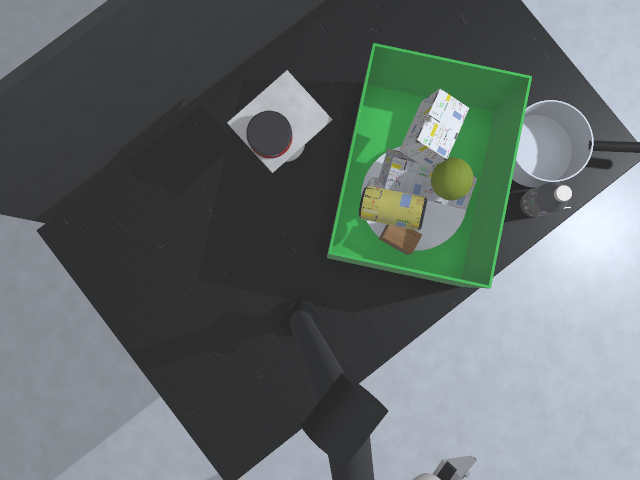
Is it more than 8 feet from the camera to the box at (434, 129)?

No

Please report the distance between the lens and pixel (269, 383).

Around 4.2 feet.

Measure the can at (392, 208) to the box at (434, 129), straight line.

About 0.5 feet apart.

Now find how far the block at (400, 238) is from pixel (532, 194).

1.0 feet or so.

For this image, determine the depth of pixel (288, 154).

3.7 feet.

Find the depth of the can at (392, 208).

Roughly 3.7 feet.

Looking at this photo, what's the depth of the block at (400, 238)?

4.0 feet.

Report the depth value at pixel (586, 221).

Its depth is about 6.5 feet.

